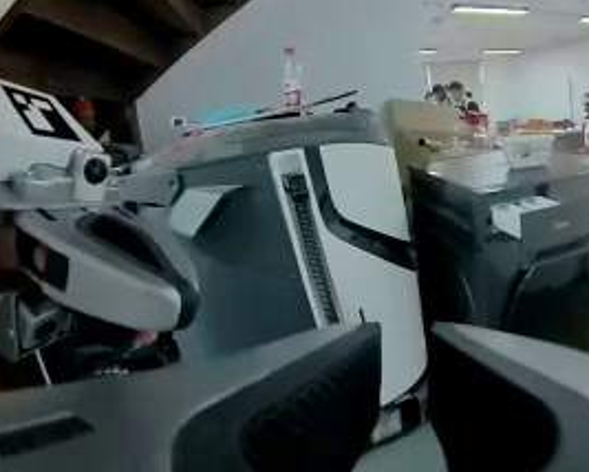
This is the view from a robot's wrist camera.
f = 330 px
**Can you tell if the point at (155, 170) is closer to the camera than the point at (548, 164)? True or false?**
true

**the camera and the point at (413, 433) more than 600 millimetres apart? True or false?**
true

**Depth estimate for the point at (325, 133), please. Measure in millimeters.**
748

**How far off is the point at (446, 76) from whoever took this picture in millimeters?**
4647

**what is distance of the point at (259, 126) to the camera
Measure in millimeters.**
754

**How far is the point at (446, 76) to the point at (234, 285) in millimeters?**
5394

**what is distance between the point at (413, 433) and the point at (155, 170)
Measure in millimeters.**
1134

